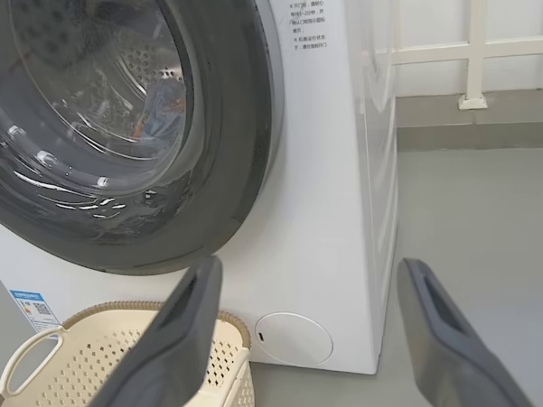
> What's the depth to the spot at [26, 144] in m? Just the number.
0.549
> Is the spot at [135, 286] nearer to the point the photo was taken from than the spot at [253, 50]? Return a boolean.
false
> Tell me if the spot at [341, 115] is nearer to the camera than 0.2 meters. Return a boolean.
false
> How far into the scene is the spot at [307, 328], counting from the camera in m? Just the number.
0.559
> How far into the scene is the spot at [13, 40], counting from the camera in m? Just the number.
0.532
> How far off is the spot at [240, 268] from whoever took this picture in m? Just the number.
0.536
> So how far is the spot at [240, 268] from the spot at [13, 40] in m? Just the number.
0.380
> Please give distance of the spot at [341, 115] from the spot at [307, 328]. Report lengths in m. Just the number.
0.288
